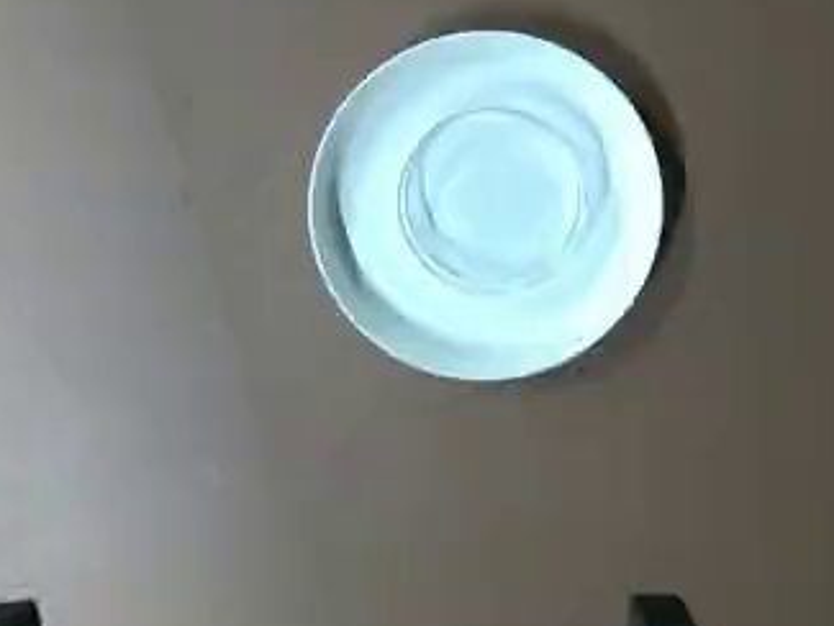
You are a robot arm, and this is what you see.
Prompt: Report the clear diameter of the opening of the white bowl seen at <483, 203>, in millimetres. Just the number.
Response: 174

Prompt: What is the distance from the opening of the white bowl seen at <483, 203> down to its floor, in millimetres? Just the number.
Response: 13

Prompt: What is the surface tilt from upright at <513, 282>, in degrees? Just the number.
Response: 88

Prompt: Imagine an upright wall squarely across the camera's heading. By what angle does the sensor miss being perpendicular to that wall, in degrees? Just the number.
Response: 15

